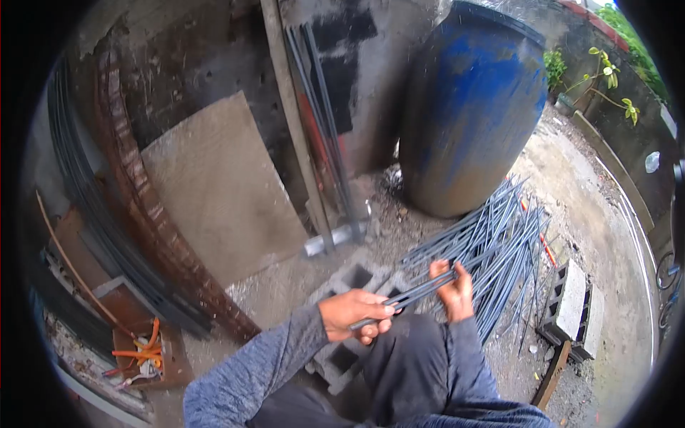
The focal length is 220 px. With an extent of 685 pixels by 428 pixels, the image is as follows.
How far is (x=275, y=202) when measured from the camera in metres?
0.65

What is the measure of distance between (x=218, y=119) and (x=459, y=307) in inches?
27.47

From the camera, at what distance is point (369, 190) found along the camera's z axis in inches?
40.05

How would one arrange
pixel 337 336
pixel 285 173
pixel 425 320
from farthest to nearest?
pixel 285 173
pixel 425 320
pixel 337 336

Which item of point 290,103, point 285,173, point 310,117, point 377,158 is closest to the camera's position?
point 290,103

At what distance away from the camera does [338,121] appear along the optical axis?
729 millimetres

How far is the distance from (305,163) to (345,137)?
1.096 ft

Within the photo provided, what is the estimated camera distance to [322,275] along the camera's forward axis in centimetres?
79.0

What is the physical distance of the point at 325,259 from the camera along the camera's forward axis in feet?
2.70

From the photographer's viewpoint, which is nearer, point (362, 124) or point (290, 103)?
point (290, 103)

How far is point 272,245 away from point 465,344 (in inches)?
25.87

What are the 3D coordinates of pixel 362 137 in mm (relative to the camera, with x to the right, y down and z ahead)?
(34, -314, 852)

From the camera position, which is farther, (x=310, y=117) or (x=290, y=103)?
(x=310, y=117)

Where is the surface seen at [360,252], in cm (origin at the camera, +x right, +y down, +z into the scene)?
(1.9, 11.3, 65.3)

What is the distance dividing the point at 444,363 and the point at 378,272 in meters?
0.33

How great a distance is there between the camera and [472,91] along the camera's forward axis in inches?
17.50

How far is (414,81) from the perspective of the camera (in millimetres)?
569

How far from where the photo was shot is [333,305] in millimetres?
295

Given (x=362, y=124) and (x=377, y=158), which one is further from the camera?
(x=377, y=158)

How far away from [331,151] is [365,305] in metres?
0.47

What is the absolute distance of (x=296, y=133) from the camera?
468 millimetres

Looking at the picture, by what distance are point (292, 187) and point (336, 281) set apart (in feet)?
1.32

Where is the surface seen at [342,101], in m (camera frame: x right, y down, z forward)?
(-0.040, -0.383, 0.671)
